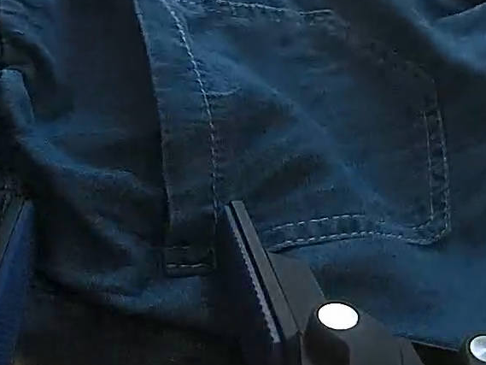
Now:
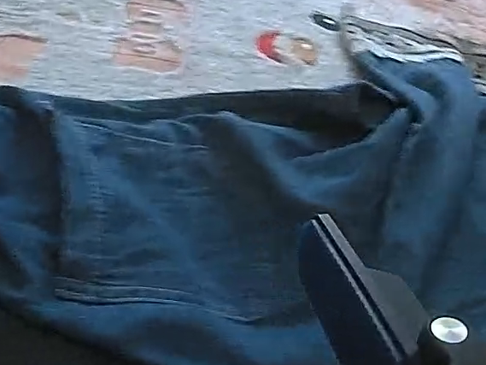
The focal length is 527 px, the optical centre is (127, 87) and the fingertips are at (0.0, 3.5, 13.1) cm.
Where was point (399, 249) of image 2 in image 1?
out of view
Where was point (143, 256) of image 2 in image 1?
[284, 178]
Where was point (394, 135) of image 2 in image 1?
out of view
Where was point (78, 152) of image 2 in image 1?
[169, 30]
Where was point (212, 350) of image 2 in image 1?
[397, 292]
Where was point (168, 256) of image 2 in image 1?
[316, 167]
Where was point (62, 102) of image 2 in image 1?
out of view
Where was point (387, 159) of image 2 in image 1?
out of view
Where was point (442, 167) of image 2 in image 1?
out of view
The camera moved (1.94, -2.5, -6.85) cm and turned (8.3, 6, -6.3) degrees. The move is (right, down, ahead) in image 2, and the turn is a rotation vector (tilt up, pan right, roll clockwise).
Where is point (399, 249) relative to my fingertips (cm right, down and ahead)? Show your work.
Match in image 1: out of view, so can't triangulate
Depth ≈ 23.6 cm
Right of the camera ≈ 14.0 cm
Down from the camera ≈ 8.3 cm
From the fingertips = (right, down, depth) - fingertips = (14.0, 8.3, 23.6) - (0.0, 3.5, 13.1) = (14.0, 4.8, 10.5) cm
Between the fingers? no
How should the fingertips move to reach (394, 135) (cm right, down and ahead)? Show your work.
Match in image 1: out of view, so can't triangulate
Depth ≈ 27.8 cm
Right of the camera ≈ 15.6 cm
Down from the camera ≈ 2.8 cm
From the fingertips = (right, down, depth) - fingertips = (15.6, 2.8, 27.8) - (0.0, 3.5, 13.1) = (15.6, -0.7, 14.7) cm
Between the fingers? no
